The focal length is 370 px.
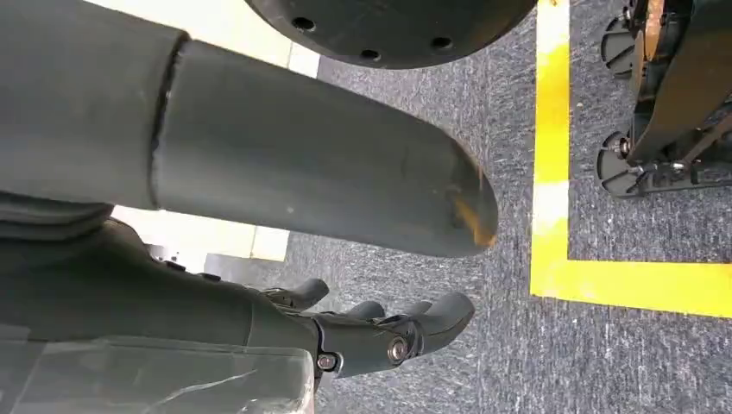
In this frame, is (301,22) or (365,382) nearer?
(301,22)

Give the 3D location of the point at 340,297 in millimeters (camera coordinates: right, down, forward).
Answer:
(-78, 260, 1111)

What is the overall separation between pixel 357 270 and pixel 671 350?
2.384 ft

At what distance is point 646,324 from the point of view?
49.1 centimetres

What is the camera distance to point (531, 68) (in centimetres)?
71.5

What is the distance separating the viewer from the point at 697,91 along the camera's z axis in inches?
10.98

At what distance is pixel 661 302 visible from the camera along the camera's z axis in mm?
481

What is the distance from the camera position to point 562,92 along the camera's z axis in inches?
25.72

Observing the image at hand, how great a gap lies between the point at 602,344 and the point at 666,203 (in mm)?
214

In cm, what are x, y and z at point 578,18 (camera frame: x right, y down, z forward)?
(37.6, -33.9, 65.4)

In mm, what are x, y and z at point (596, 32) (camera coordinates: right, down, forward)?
(388, -299, 623)

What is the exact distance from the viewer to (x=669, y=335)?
1.539 feet

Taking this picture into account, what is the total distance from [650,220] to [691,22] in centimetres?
37.0

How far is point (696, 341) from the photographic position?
0.448m

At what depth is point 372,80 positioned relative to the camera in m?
1.192

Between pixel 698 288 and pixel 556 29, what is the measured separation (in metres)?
0.492

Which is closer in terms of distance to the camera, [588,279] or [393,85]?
[588,279]

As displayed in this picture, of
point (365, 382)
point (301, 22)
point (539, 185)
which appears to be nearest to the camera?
point (301, 22)

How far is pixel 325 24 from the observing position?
0.152m

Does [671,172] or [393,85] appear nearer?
[671,172]

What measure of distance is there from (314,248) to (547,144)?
858mm

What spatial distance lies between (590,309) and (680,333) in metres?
0.108

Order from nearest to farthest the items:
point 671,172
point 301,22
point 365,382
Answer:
point 301,22 → point 671,172 → point 365,382
